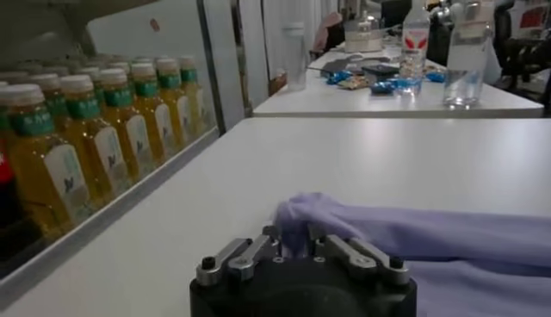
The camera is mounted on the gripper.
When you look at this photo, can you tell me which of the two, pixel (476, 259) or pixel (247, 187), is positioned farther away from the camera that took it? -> pixel (247, 187)
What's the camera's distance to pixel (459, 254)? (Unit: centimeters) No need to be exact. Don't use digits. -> twenty-four centimetres
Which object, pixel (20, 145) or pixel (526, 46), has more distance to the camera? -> pixel (526, 46)
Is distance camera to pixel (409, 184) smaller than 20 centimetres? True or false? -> false
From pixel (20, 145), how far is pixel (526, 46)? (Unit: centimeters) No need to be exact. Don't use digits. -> three hundred ninety-eight centimetres
